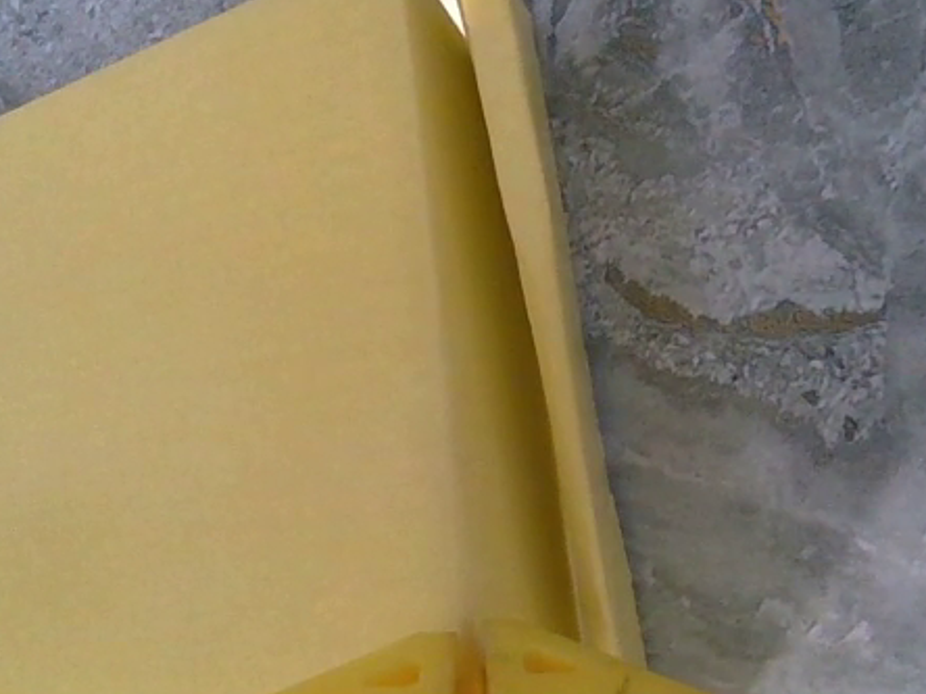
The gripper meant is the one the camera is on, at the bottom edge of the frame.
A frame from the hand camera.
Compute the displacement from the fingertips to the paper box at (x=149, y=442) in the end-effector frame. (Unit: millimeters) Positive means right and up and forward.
(-49, 8, 37)
